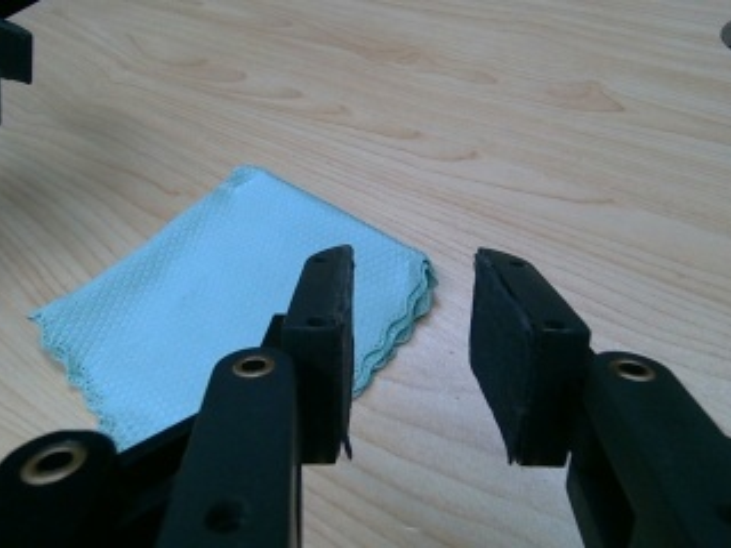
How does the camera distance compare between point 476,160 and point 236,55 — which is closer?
point 476,160

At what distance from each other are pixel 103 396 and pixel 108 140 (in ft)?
0.587

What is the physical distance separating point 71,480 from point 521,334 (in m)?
0.059

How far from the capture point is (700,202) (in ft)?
0.655

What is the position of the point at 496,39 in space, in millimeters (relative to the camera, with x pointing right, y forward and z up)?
(79, 296, 141)

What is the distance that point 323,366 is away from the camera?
0.076 metres

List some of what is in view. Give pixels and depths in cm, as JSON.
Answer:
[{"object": "cloth", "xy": [220, 284], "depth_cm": 21.4}]

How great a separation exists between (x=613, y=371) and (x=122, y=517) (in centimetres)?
6.4

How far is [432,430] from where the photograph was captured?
163 millimetres

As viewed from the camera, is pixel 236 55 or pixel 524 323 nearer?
pixel 524 323

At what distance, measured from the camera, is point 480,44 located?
0.295 meters

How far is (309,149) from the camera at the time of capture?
10.34 inches

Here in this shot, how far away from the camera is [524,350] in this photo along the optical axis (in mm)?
71

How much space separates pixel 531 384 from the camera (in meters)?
0.070

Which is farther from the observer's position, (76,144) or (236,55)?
(236,55)

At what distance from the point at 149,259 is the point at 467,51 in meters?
0.213

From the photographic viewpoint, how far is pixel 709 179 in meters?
0.206

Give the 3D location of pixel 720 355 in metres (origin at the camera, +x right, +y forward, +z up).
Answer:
(0.118, 0.161, -0.027)
